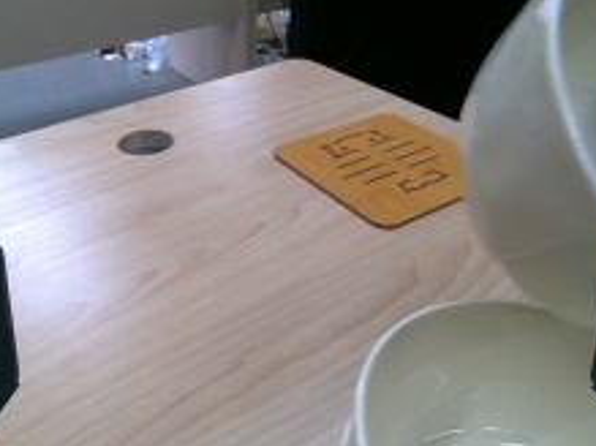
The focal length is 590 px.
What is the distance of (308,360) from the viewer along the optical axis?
12.38 inches

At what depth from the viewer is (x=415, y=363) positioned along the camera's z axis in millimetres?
207

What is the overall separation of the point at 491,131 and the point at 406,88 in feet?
4.737

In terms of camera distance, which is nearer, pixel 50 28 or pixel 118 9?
pixel 50 28

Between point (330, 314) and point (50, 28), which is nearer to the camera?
point (330, 314)

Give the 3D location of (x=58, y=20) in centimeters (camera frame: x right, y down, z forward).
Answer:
(-65.0, -55.0, 156.0)

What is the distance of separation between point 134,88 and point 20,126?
1.581 ft

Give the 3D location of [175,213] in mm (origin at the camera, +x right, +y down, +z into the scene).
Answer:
(-89, -7, 423)

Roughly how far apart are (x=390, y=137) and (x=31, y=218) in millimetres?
303

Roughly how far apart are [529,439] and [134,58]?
8.577 ft

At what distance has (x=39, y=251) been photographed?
0.380 m

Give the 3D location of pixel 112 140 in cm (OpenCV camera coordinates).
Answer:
(-16.5, -7.4, 51.4)

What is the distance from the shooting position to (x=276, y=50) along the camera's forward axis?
225.9cm

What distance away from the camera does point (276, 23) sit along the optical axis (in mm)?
2242

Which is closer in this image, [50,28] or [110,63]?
[50,28]

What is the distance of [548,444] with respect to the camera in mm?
219

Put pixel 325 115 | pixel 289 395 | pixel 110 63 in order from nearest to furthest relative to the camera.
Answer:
pixel 289 395
pixel 325 115
pixel 110 63

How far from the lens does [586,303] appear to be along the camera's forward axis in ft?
0.520

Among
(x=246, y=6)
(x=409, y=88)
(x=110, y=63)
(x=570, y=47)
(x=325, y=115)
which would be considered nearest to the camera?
(x=570, y=47)

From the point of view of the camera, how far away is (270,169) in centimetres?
48.0

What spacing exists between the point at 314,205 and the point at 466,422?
23.9 centimetres

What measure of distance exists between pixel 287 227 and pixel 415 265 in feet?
0.297

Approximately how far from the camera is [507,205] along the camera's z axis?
16.2 centimetres
